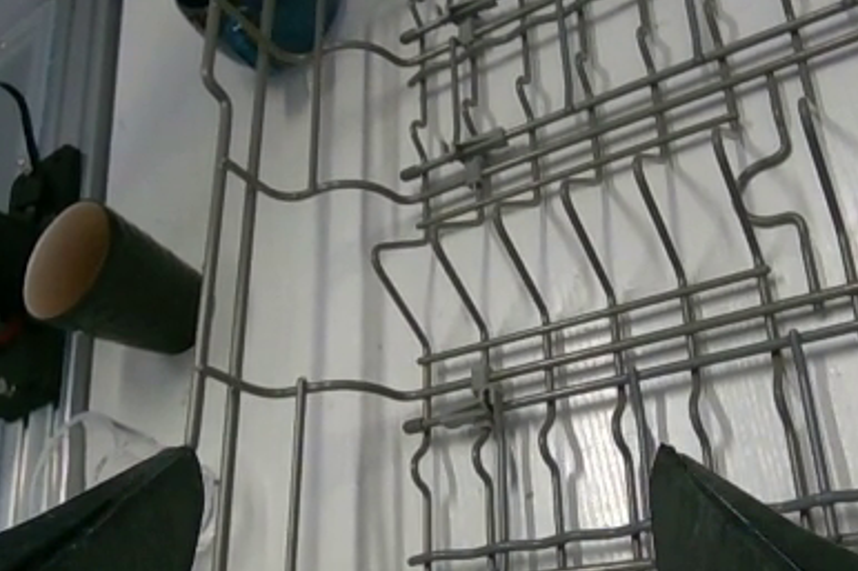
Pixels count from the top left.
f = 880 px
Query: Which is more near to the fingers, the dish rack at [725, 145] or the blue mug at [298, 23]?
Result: dish rack
